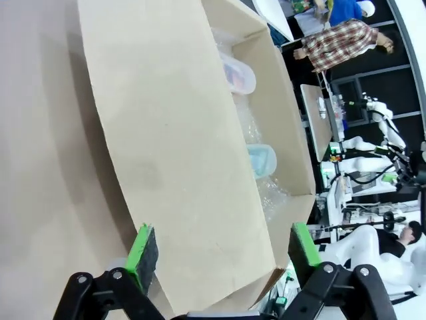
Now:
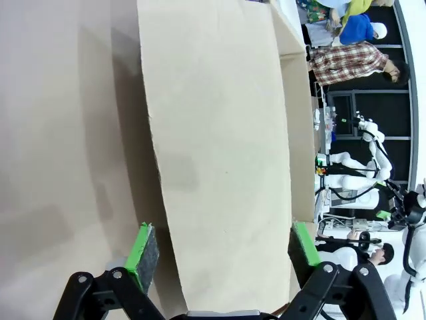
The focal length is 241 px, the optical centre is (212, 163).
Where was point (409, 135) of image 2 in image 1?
[418, 109]
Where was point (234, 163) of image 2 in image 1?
[171, 115]
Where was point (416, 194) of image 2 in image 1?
[421, 152]
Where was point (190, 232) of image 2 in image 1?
[136, 181]
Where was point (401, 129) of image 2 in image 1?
[410, 105]
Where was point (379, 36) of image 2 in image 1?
[368, 13]
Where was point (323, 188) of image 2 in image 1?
[339, 174]
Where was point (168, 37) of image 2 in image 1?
[103, 27]
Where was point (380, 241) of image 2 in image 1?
[404, 218]
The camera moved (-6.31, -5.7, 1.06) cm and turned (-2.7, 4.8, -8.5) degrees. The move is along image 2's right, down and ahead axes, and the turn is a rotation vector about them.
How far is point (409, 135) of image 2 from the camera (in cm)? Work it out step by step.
In image 1: (418, 109)
Lens distortion: too large to triangulate
Estimated depth ~ 335.5 cm
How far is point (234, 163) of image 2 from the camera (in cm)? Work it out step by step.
In image 1: (171, 115)
Lens distortion: small
Without the rotation = (171, 115) rotated by (2.7, -4.8, 8.5) degrees = (158, 95)
Parallax in x = 158 - 234 = -76 px
Pixels from centre = 158 - 212 = -54 px
Depth = (focal length * move right - pixels from centre * move ahead) / parallax = (241 * (-6.31) - (-54) * 1.06) / (-76) = (-1520.71 - (-57.24)) / (-76) = -1463.47 / (-76) = 19.3 cm
